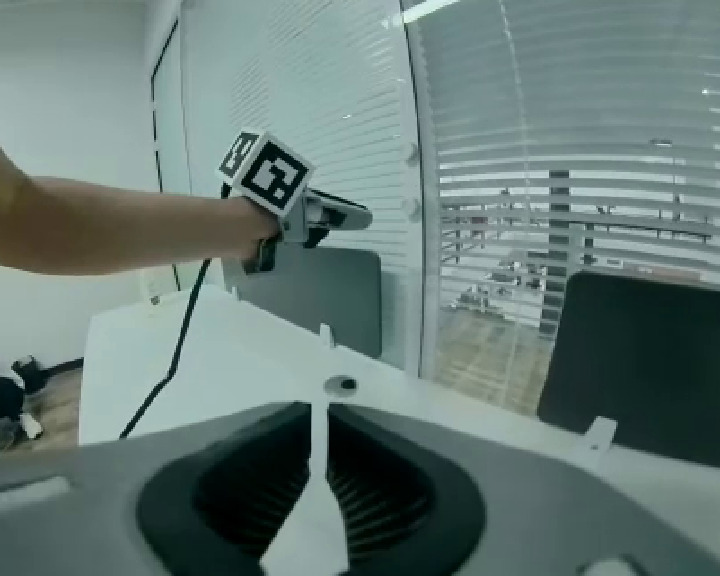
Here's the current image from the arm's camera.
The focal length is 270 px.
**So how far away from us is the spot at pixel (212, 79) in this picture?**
approx. 781 millimeters

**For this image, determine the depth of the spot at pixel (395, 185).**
approx. 461 millimeters

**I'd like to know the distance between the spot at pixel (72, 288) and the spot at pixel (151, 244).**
approx. 2414 millimeters

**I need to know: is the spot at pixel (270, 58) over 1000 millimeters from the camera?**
no

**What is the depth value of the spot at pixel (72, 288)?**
approx. 1449 millimeters

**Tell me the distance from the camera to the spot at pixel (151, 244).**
approx. 210 millimeters

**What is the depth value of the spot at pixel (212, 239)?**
approx. 244 millimeters

